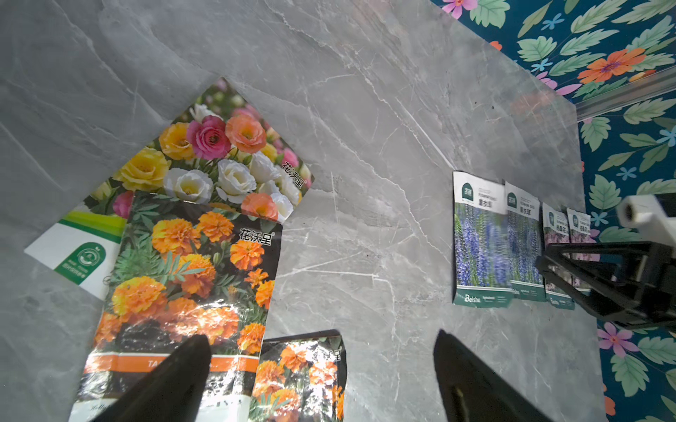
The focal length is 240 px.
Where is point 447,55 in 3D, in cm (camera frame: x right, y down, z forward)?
(18.7, -22.9, 36.5)

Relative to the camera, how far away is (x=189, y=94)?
19.9 centimetres

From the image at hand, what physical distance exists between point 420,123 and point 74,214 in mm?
359

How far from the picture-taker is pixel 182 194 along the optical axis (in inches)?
7.40

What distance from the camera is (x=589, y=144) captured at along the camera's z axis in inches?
22.49

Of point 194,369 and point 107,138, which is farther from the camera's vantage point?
point 107,138

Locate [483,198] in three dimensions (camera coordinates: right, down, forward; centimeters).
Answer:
(24.3, -2.0, 36.5)

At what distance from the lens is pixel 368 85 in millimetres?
288

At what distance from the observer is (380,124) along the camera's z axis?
11.40 inches

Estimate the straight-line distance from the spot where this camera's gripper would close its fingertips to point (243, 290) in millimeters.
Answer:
121

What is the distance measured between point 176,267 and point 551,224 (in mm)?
603

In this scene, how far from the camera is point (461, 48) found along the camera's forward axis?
0.383 m

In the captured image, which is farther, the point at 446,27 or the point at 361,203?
the point at 446,27

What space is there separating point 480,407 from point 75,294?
0.229 m

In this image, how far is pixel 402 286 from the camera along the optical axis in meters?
0.276

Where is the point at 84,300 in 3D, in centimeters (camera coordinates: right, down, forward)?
(-16.3, 5.6, 15.8)

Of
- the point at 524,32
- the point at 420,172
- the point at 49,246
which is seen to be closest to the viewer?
the point at 49,246

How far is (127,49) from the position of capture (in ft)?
0.599

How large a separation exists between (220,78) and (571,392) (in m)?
0.699

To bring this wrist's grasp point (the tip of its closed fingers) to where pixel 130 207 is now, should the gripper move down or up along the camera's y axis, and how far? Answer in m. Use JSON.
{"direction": "up", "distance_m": 0.054}

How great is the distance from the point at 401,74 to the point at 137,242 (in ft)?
1.111

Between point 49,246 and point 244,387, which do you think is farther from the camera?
point 244,387

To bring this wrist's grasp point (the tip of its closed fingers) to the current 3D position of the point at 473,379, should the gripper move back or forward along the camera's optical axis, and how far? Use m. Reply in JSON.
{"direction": "back", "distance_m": 0.024}

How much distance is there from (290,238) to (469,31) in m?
0.452

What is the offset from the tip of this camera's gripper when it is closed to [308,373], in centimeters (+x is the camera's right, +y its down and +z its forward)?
(-1.7, 8.8, 12.1)

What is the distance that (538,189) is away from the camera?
1.467ft

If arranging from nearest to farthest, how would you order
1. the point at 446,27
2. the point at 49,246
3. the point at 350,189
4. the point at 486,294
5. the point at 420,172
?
the point at 49,246, the point at 350,189, the point at 420,172, the point at 486,294, the point at 446,27
